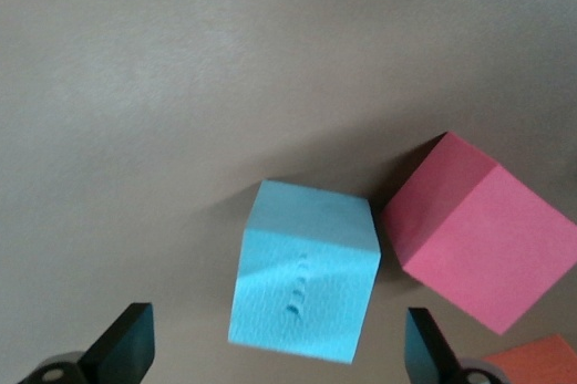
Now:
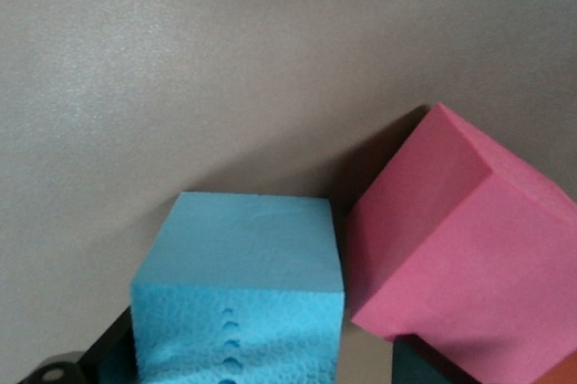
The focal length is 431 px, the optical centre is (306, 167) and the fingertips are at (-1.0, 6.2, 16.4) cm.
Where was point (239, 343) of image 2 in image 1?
[305, 280]
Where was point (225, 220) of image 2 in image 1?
[298, 201]
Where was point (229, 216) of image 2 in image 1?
[300, 199]
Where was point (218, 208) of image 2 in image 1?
[292, 193]
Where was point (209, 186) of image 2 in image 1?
[283, 178]
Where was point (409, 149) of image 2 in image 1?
[431, 160]
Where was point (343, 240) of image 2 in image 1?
[379, 227]
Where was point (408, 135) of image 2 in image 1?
[429, 152]
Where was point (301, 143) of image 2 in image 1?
[350, 153]
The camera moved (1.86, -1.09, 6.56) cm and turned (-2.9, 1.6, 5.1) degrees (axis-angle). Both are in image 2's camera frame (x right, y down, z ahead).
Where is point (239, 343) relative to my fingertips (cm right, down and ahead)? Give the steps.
Match in image 1: (305, 280)
Lens distortion: small
With the camera's turn undone = (305, 280) rotated by (2.9, -1.6, -5.1) degrees = (302, 257)
Shift in y = 257 - 343 = -86 px
Pixels from centre = 257 - 167 = 90 px
Depth = (focal length × move down - pixels from centre × move ahead) / shift = (431 × (-1.09) - 90 × 6.56) / (-86) = (-469.79 - 590.4) / (-86) = -1060.19 / (-86) = 12.3 cm
Right of the camera = (x - centre x) × depth / focal length = (239 - 306) × 12.3 / 431 = -1.9 cm
Down from the camera = (y - centre y) × depth / focal length = (343 - 167) × 12.3 / 431 = 5.0 cm
Offset = (right, down, depth) - fingertips = (-1.9, 5.0, 12.3) - (-1.0, 6.2, 16.4) = (-0.9, -1.2, -4.1) cm
If I closed now, would that point be between the fingertips? maybe
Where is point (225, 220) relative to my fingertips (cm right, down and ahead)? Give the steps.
Match in image 1: (298, 201)
Lens distortion: small
With the camera's turn undone = (298, 201) rotated by (2.9, -1.6, -5.1) degrees = (288, 180)
Shift in x = 288 - 225 = 63 px
Pixels from centre = 288 - 306 = -18 px
Depth = (focal length × move right - pixels from centre × move ahead) / shift = (431 × 1.86 - (-18) × 6.56) / 63 = (801.66 - (-118.08)) / 63 = 919.74 / 63 = 14.6 cm
Right of the camera = (x - centre x) × depth / focal length = (225 - 306) × 14.6 / 431 = -2.7 cm
Down from the camera = (y - centre y) × depth / focal length = (220 - 167) × 14.6 / 431 = 1.8 cm
Offset = (right, down, depth) - fingertips = (-2.7, 1.8, 14.6) - (-1.0, 6.2, 16.4) = (-1.7, -4.4, -1.8) cm
If I closed now, would that point be between the fingertips? no
